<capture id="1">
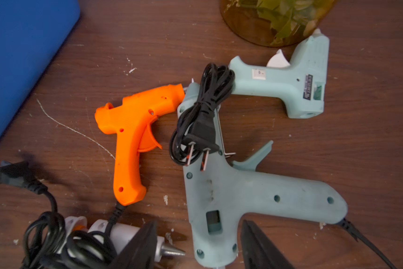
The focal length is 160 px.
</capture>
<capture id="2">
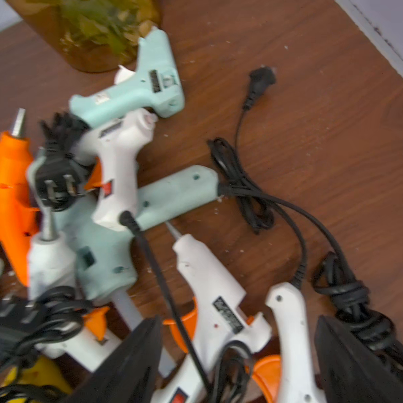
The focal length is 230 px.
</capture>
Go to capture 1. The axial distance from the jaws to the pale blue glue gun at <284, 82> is 12.0 centimeters.
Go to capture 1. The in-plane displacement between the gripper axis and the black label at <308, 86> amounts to 12.2 centimeters to the right and 6.0 centimeters up.
